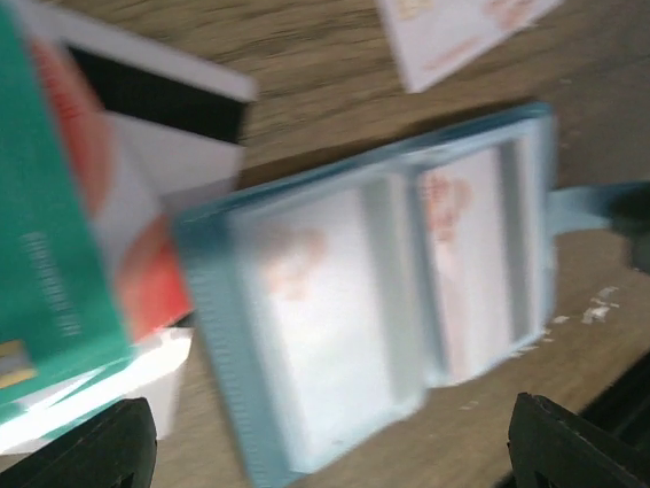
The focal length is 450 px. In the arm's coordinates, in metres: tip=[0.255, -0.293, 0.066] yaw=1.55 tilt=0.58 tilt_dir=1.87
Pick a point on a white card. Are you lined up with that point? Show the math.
White card: pixel (441, 23)
Where the gripper would land: (252, 346)
Gap right in the image: about 0.076 m
Gap up in the image: about 0.096 m
Image right, in the arm's axes = (cos(yaw), sin(yaw)) = (cos(1.55), sin(1.55)) = (0.021, 1.000)
Image up, in the arm's axes = (-sin(yaw), cos(yaw)) = (-1.000, 0.021)
Move = gap right * image right + gap up * image up = 0.076 * (0.021, 1.000) + 0.096 * (-1.000, 0.021) = (-0.094, 0.078) m
New position = tip + move = (0.255, -0.293) + (-0.094, 0.078) = (0.161, -0.215) m
Distance to move = sqrt((-0.094)^2 + 0.078^2) = 0.122 m
Lined up (within 0.02 m)? 0.122 >= 0.02, so no
